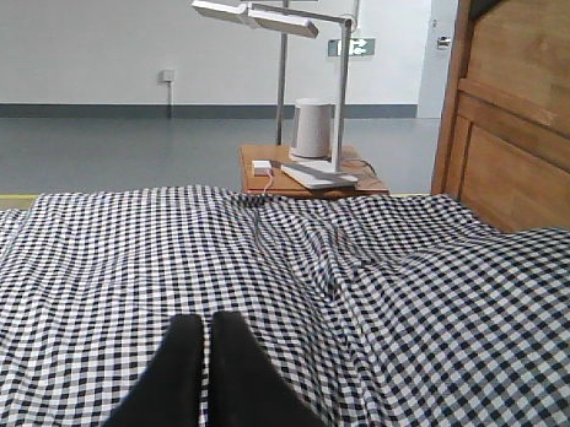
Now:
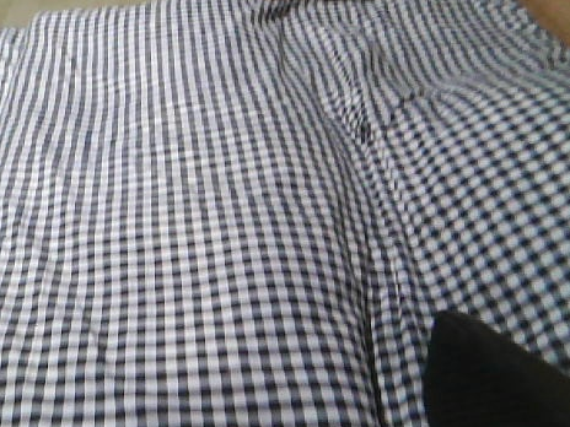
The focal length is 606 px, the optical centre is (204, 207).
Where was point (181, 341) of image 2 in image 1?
out of view
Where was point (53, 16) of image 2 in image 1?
[55, 196]
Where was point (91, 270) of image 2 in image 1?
[66, 384]
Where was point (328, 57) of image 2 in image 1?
[298, 236]
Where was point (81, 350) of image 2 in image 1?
out of view
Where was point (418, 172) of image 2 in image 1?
[381, 316]
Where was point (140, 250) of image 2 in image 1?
[117, 366]
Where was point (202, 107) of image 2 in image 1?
[183, 260]
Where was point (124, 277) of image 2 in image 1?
[99, 389]
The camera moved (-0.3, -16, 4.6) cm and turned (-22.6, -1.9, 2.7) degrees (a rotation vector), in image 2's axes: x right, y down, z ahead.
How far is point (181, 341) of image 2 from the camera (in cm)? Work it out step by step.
Same point in image 1: out of view, so can't triangulate
Depth by eye ≈ 64.2 cm
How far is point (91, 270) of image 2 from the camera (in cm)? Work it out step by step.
Same point in image 1: (66, 384)
Lens distortion: small
With the camera's turn undone = (66, 384) rotated by (22.6, 1.9, -2.7) degrees = (94, 145)
Shift in y = 145 − 270 = -125 px
Pixels from centre = 145 − 207 = -62 px
Depth = (focal length × move down − pixels from centre × move ahead) ÷ shift = (606 × (-16) − (-62) × 4.6) ÷ (-125) = (-9696 − (-285.2)) ÷ (-125) = -9410.8 ÷ (-125) = 75.3 cm
